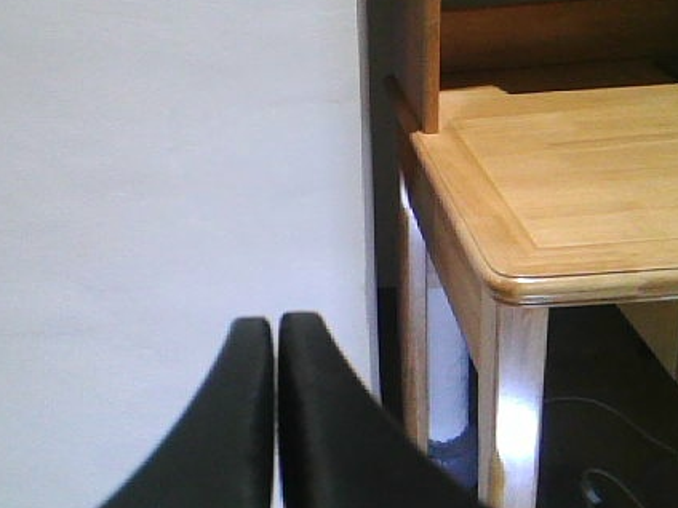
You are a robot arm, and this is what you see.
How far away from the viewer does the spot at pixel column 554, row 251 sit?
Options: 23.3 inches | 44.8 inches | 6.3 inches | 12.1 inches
23.3 inches
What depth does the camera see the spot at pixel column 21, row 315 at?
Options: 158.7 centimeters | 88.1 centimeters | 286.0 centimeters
88.1 centimeters
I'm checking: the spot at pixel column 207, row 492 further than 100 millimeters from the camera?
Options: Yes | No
No
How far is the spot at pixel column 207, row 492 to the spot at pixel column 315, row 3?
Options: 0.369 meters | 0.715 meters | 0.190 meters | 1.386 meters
0.715 meters
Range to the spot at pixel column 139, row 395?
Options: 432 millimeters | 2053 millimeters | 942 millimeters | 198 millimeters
942 millimeters
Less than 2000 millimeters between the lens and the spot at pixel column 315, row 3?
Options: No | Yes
Yes
